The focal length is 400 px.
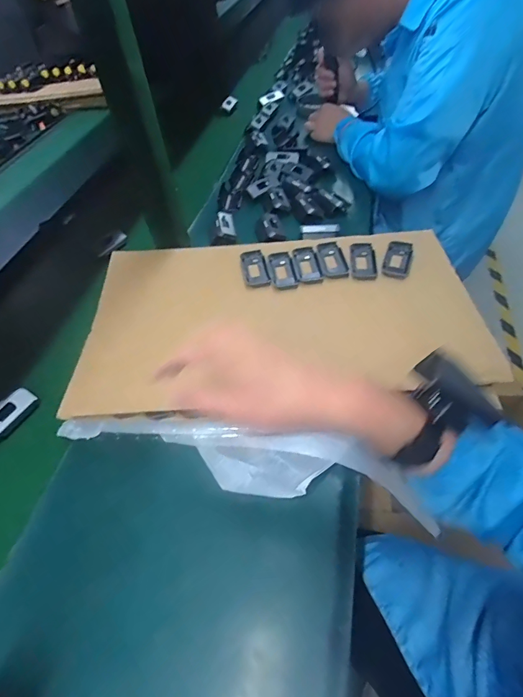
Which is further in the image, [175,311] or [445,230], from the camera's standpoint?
[445,230]

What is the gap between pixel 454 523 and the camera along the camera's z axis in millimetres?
343

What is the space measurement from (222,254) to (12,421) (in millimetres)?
371

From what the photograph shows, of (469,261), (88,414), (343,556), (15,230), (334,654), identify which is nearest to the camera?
(334,654)

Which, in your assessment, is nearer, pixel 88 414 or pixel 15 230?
pixel 88 414

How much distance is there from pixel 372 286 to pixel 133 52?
41.3 centimetres

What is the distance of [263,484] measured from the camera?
44.3 centimetres

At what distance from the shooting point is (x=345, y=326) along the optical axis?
546 mm

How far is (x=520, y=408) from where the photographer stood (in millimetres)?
1002

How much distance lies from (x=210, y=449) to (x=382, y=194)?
62.5 centimetres

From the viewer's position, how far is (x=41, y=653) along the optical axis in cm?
35.4

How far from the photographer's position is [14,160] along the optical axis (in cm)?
106.2

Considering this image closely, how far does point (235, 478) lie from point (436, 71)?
2.298ft

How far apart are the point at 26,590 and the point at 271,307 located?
42.2 cm

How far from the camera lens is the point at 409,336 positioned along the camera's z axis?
520mm

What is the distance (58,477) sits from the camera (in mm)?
458

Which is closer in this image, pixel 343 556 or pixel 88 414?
pixel 343 556

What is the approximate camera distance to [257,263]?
0.600 m

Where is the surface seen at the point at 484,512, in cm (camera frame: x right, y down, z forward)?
(18.3, 13.5, 32.4)

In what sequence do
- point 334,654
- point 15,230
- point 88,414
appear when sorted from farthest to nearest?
1. point 15,230
2. point 88,414
3. point 334,654

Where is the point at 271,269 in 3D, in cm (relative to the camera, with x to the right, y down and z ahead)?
(1.5, -11.8, 58.9)

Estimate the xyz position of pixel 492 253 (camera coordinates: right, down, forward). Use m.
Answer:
(0.949, -0.392, 1.625)

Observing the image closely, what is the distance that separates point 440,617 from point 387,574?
0.258ft
